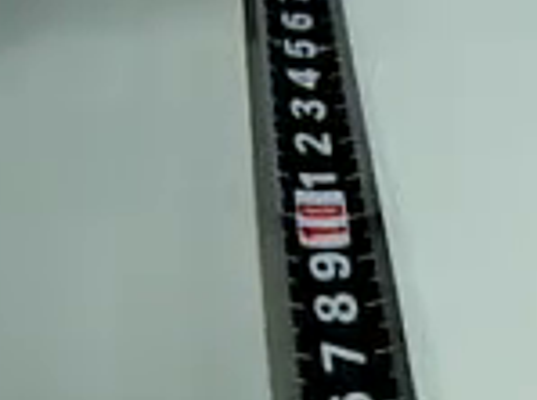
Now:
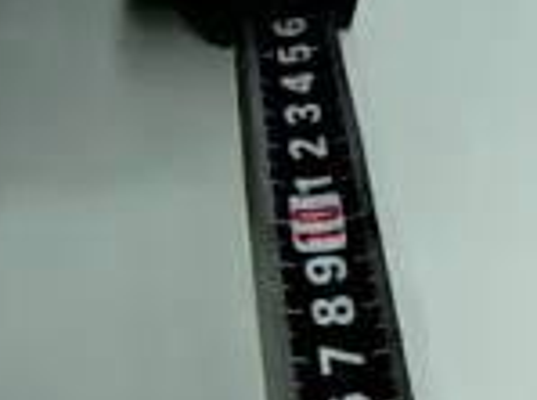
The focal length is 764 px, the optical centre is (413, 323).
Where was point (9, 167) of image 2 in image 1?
[45, 19]
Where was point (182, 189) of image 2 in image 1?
[197, 24]
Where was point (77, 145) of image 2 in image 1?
out of view
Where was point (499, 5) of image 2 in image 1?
out of view
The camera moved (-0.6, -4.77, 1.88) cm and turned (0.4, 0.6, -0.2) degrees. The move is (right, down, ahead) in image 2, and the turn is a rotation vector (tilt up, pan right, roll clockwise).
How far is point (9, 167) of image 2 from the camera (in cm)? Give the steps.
Match in image 1: (45, 19)
Lens distortion: too large to triangulate
Depth by eye ~ 17.0 cm
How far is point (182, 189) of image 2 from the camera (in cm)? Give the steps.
Match in image 1: (197, 24)
Lens distortion: too large to triangulate
Depth by eye ~ 16.7 cm
